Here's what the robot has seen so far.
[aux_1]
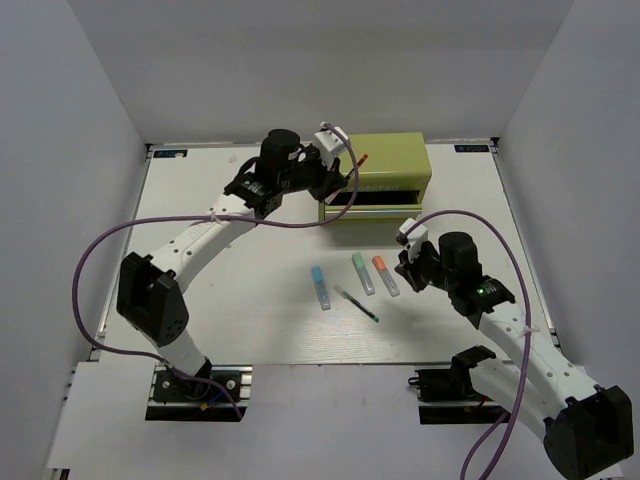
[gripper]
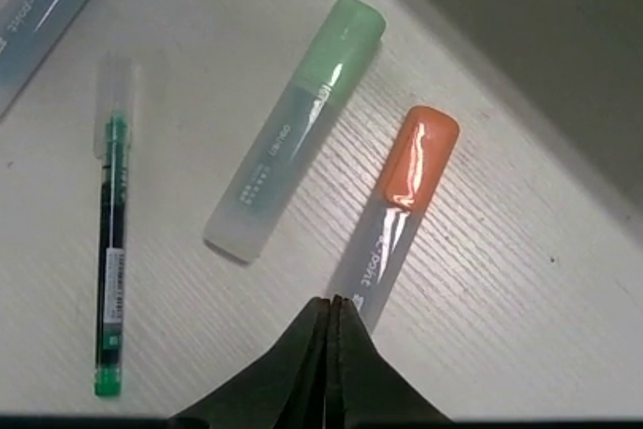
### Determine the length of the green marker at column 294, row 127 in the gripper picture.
4.6 in

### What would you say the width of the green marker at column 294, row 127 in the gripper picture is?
0.9 in

